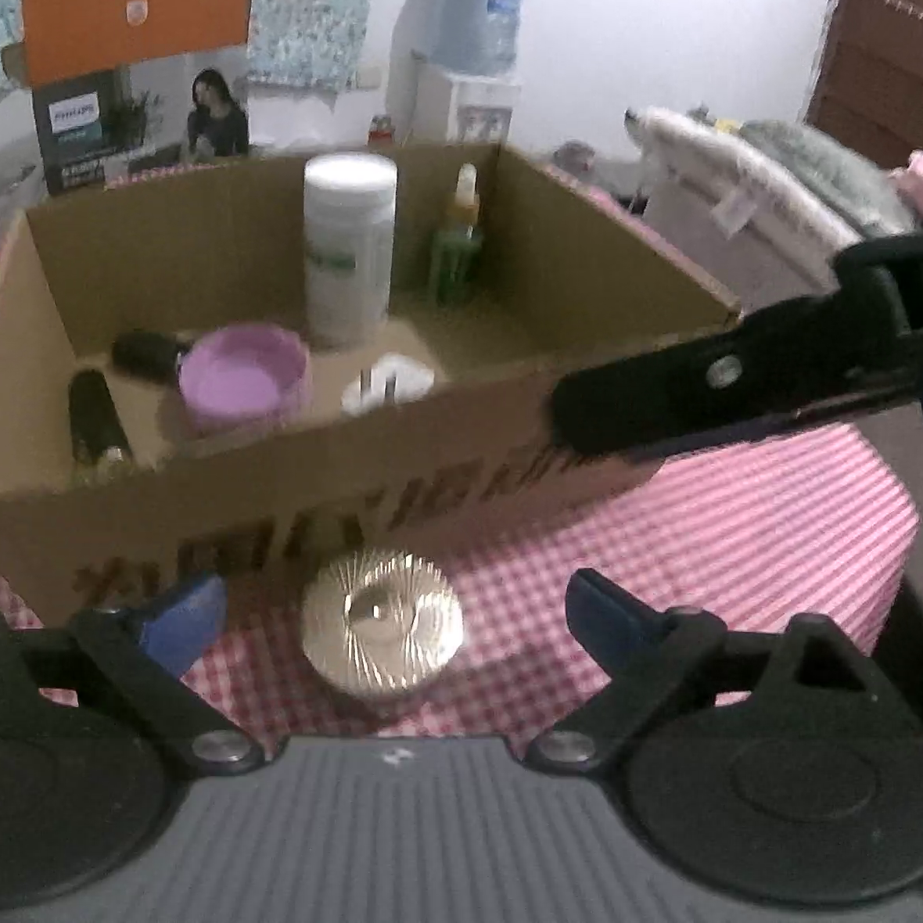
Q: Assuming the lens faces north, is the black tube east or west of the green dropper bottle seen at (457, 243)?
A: West.
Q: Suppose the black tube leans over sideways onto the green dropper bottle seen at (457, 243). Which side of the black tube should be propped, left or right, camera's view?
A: Right.
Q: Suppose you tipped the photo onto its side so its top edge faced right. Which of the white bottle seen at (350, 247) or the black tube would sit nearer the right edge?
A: The white bottle.
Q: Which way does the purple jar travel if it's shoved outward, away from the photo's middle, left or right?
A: Left.
